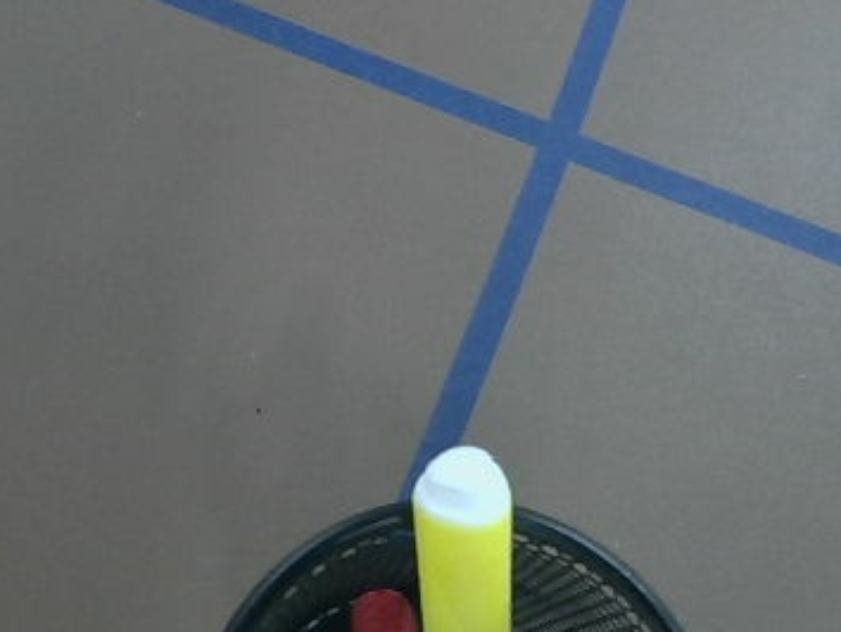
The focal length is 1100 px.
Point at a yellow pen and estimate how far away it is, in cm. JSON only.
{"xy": [464, 507], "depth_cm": 17.2}
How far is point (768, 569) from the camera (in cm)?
29.2
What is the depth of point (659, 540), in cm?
29.2
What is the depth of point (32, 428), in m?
0.288
